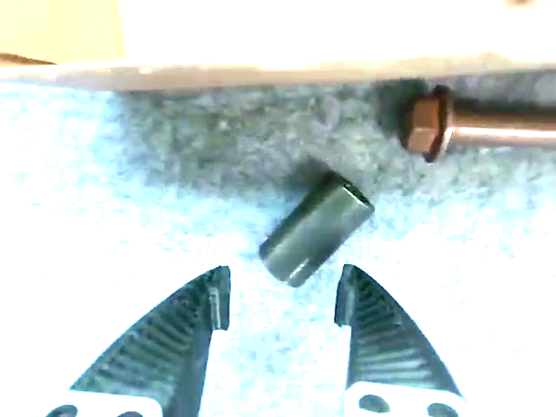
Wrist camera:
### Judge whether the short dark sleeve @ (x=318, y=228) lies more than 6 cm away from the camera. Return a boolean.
True

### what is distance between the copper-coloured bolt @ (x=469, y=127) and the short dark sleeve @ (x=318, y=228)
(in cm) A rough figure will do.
6 cm

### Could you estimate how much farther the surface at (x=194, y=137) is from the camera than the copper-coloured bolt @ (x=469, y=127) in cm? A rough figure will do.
4 cm

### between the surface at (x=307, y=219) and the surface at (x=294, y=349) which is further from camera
The surface at (x=294, y=349)

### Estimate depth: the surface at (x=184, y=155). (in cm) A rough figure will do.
16 cm

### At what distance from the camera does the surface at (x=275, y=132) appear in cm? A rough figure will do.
15 cm

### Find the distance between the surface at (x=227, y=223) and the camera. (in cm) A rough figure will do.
16 cm

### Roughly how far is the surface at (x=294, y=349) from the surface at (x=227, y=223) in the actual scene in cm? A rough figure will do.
6 cm

